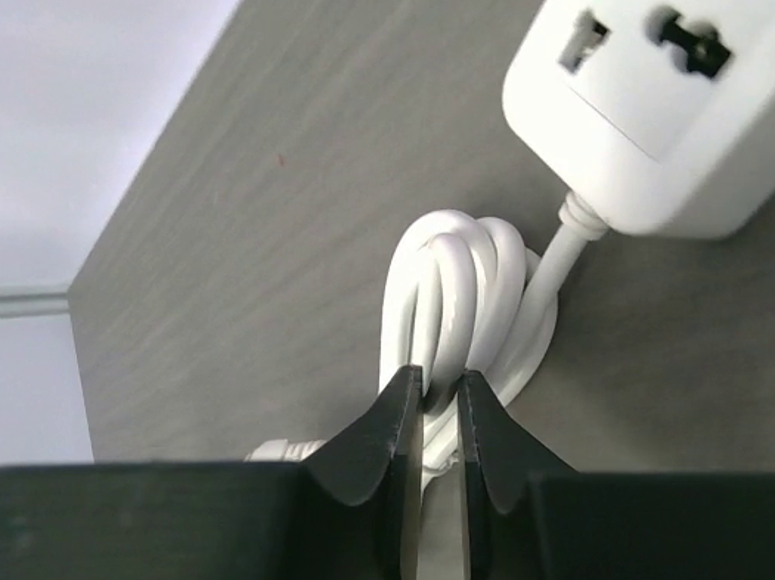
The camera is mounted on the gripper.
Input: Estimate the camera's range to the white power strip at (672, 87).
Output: 3.7 inches.
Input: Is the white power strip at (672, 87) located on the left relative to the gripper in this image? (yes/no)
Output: No.
